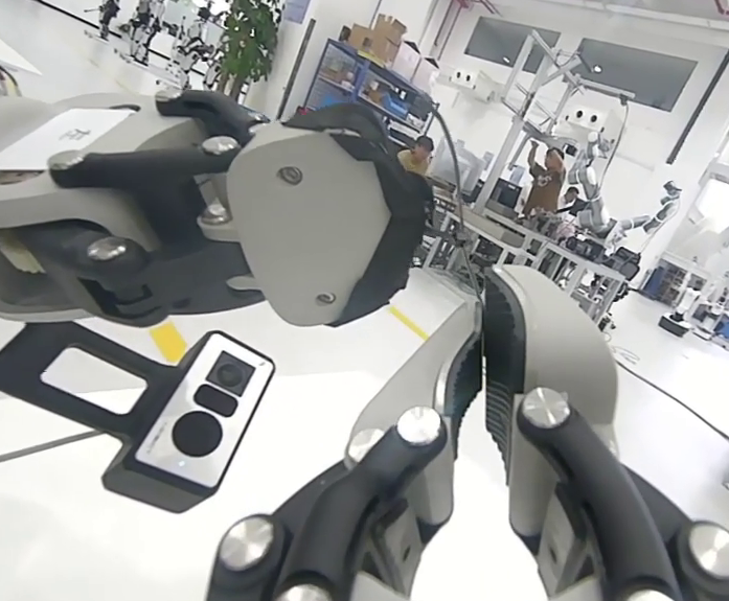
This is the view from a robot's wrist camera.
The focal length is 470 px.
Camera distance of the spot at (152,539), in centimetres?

The spot at (152,539) sits about 42.3 cm away.

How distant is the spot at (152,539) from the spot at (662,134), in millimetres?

approx 7362 mm

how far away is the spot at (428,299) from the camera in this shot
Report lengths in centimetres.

The camera is 373.4 cm from the spot at (428,299).

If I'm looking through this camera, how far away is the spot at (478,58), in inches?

Its depth is about 266.2 in.

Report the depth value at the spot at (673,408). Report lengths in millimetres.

3496 mm or so.

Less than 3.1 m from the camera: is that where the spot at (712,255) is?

No.

